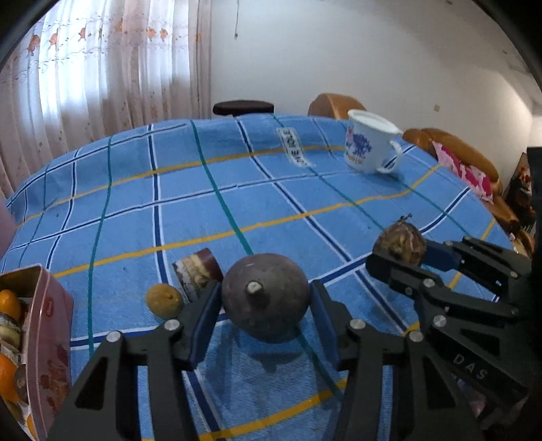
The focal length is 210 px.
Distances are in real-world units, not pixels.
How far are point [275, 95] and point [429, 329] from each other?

about 250.0 cm

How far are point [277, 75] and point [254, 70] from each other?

about 26.4 cm

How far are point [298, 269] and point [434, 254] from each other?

about 10.0 cm

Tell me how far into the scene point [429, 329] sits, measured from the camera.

about 6.1 cm

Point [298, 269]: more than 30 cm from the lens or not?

no

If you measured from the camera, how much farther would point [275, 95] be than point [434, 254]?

about 187.8 cm

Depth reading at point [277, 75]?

about 181.7 cm

